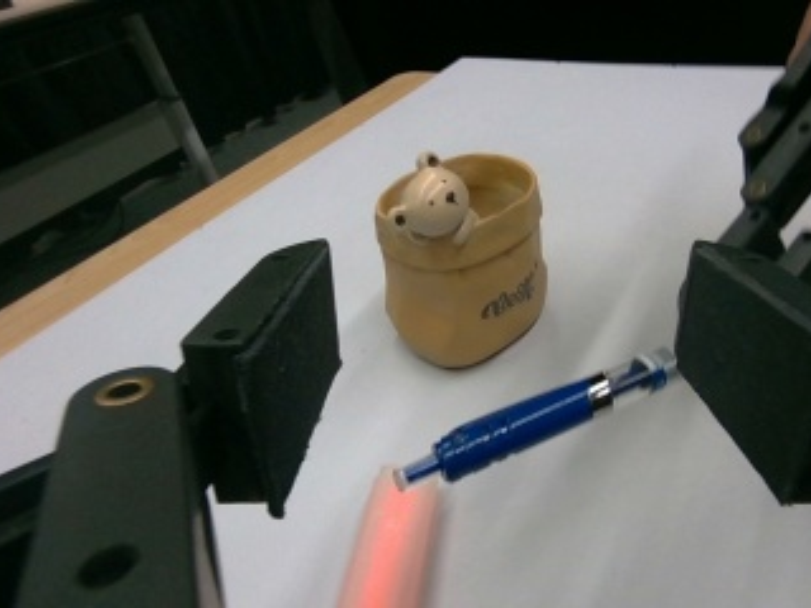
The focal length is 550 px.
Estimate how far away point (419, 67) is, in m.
1.395
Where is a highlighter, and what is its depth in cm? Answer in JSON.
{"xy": [394, 543], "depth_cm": 19.7}
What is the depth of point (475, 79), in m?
0.605
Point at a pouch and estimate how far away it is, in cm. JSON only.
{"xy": [465, 259], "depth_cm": 23.7}
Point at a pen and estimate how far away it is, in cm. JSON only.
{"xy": [528, 424], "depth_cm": 14.6}
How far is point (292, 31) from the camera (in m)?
2.443
